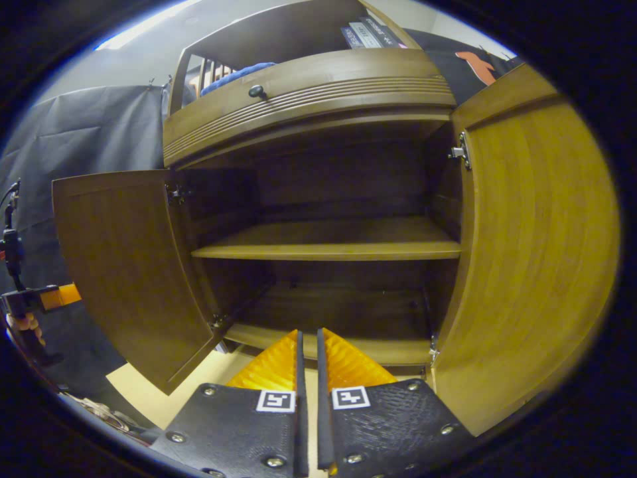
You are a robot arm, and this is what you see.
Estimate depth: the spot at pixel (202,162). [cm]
31.5 centimeters
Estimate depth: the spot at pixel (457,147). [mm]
197 millimeters
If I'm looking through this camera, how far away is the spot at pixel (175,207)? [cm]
32.8 centimeters
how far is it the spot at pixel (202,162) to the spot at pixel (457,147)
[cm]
39.6 centimeters
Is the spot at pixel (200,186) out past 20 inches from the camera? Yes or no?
No
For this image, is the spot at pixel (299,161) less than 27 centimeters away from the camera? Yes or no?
No
